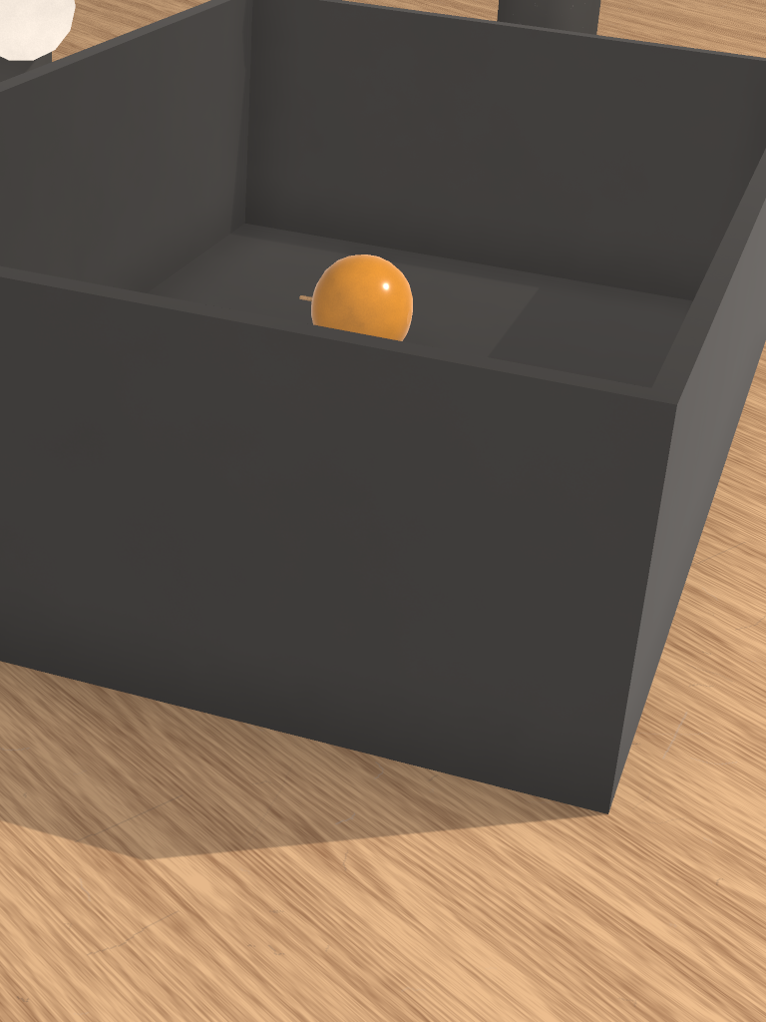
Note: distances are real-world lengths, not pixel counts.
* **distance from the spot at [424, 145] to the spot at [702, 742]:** 60.4cm
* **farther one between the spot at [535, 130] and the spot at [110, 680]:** the spot at [535, 130]
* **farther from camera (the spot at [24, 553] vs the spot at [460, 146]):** the spot at [460, 146]
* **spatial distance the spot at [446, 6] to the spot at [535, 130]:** 100.5cm
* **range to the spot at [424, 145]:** 115.6cm
